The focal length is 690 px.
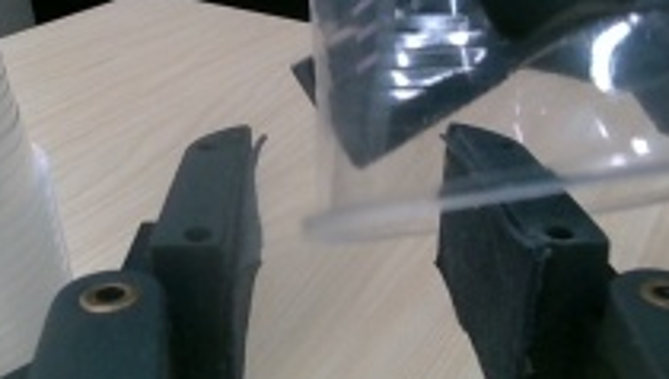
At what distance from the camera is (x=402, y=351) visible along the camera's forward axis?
10.25 inches

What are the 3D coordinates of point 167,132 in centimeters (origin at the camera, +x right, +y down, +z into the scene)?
(-9.9, -3.4, 40.3)

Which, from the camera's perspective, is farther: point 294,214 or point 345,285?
point 294,214

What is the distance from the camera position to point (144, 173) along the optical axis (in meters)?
0.363

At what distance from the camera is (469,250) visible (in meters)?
0.095

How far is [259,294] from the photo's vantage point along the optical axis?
28.5cm

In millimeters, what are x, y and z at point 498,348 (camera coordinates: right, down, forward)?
(20, 20, 89)

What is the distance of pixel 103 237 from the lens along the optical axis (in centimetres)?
31.5

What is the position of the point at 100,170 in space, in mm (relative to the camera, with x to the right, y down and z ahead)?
(-126, -10, 364)

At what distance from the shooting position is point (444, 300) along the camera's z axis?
0.284 metres

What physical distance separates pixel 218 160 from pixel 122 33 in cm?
49.9

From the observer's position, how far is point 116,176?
0.361m

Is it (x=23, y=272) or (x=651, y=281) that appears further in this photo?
(x=23, y=272)

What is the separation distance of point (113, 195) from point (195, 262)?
0.938ft

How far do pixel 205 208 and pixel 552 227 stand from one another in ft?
0.131

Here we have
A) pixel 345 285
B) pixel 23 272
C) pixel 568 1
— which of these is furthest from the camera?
pixel 345 285

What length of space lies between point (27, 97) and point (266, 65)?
0.165 m

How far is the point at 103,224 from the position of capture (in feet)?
1.061

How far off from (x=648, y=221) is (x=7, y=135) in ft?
0.932

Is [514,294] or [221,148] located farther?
[221,148]

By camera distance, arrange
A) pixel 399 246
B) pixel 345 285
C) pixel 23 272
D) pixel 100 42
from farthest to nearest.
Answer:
pixel 100 42 > pixel 399 246 > pixel 345 285 > pixel 23 272

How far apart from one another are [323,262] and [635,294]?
23.2 cm

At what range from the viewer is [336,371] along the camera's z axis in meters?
0.252
